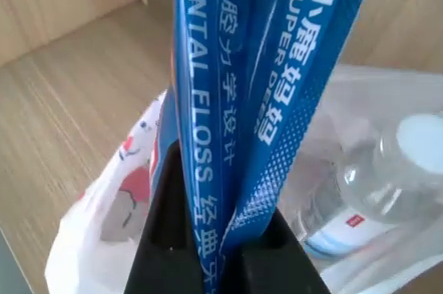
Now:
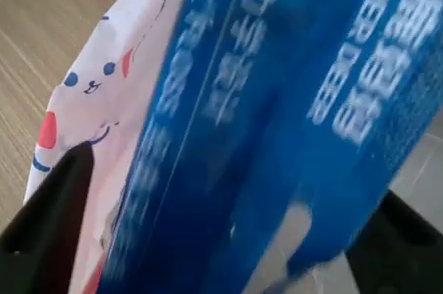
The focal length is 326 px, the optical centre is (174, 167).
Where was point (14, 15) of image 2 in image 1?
[51, 67]
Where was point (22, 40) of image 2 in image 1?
[55, 84]
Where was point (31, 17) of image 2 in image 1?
[64, 71]
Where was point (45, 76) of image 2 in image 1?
[68, 109]
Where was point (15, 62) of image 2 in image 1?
[47, 96]
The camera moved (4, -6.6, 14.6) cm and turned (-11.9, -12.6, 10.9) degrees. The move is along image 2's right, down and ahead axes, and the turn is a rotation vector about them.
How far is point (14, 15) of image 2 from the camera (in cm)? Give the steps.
Match in image 1: (51, 67)
Lens distortion: small
Corrected for the turn = (51, 67) rotated by (11.9, 12.6, -10.9) degrees = (98, 16)
Shift in x = 98 − 14 = 84 px
Pixels from centre = 98 − 174 = -76 px
Depth = (focal length × move right − pixels from centre × move ahead) / shift = (326 × 4 − (-76) × 14.6) / 84 = (1304 − (-1109.6)) / 84 = 2413.6 / 84 = 28.7 cm
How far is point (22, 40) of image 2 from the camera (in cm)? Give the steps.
Match in image 1: (55, 84)
Lens distortion: small
Corrected for the turn = (55, 84) rotated by (11.9, 12.6, -10.9) degrees = (106, 33)
Shift in x = 106 − 22 = 84 px
Pixels from centre = 106 − 174 = -68 px
Depth = (focal length × move right − pixels from centre × move ahead) / shift = (326 × 4 − (-68) × 14.6) / 84 = (1304 − (-992.8)) / 84 = 2296.8 / 84 = 27.3 cm
